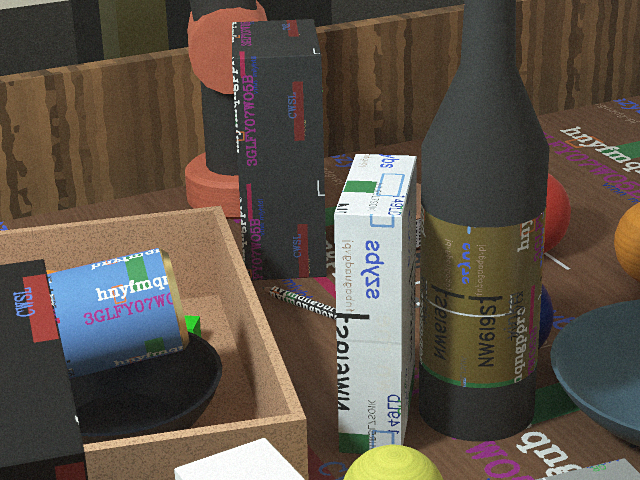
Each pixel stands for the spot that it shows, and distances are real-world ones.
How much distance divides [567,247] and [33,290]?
23.96 inches

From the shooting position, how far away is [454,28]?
133.6 centimetres

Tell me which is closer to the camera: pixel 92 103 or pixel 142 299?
pixel 142 299

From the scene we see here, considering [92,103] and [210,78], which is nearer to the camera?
[210,78]

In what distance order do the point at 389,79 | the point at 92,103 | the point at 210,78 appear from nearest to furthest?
the point at 210,78 → the point at 92,103 → the point at 389,79

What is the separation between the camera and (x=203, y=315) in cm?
96.6

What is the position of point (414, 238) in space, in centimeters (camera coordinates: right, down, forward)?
(6.1, -0.1, 82.4)

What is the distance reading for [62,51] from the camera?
15.091ft

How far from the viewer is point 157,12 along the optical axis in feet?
6.849

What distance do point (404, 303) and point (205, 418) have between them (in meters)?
0.163

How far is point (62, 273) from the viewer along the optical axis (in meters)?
0.783

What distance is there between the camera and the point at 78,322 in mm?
762

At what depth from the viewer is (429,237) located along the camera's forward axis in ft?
2.544

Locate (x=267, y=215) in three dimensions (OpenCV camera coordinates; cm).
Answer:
(-4.1, -1.9, 99.8)

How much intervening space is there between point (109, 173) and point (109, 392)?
1.347 feet

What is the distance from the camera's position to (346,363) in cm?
77.7

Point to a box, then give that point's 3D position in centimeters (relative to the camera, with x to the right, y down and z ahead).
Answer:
(280, 148), at (-3.0, -7.0, 97.5)

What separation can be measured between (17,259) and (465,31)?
39.6 cm
